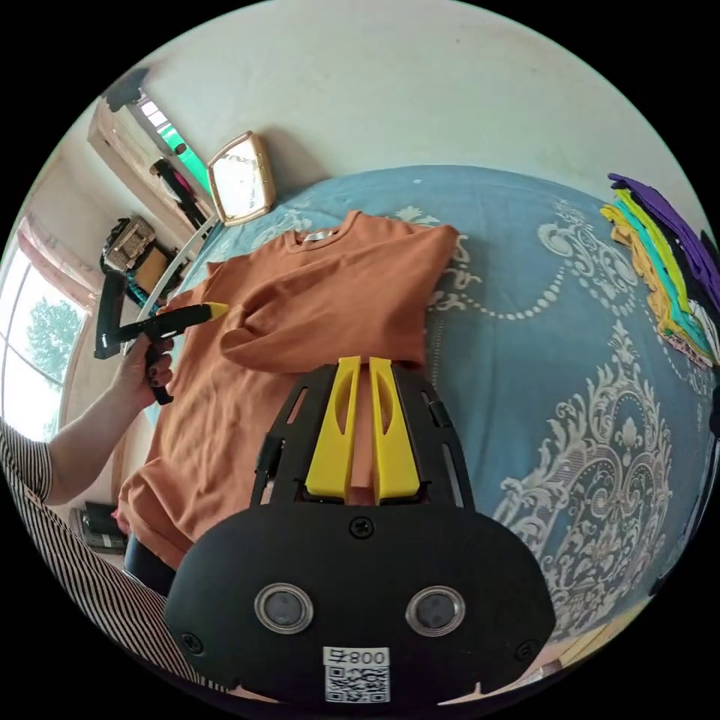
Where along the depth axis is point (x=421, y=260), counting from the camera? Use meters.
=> roughly 0.256 meters
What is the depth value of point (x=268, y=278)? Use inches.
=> roughly 16.6 inches
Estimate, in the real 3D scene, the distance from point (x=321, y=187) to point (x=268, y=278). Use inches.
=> roughly 17.7 inches
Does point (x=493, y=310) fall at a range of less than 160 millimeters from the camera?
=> no
